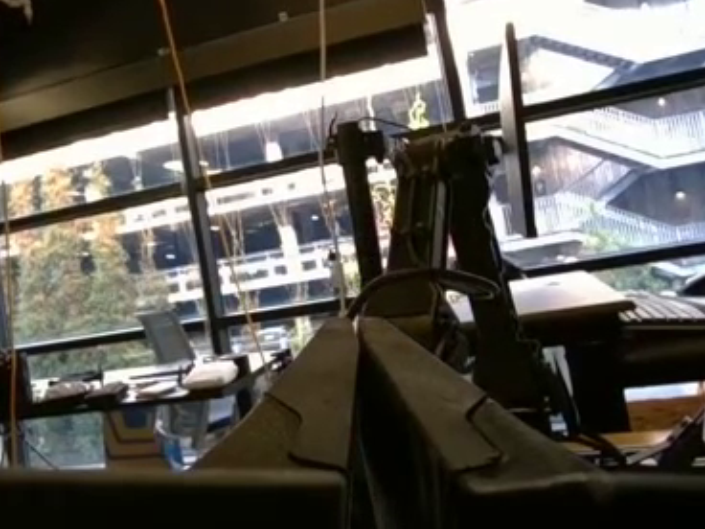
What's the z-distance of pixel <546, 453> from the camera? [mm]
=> It's roughly 65 millimeters from the lens.
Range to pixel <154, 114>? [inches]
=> Pixel <154, 114> sits about 125.0 inches away.
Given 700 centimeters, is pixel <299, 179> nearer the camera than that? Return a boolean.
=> true
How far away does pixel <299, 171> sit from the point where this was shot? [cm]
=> Looks like 316.6 centimeters.
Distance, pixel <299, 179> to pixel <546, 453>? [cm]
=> Roughly 315.5 centimeters in a straight line.
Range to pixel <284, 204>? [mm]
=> It's about 3192 millimeters away.
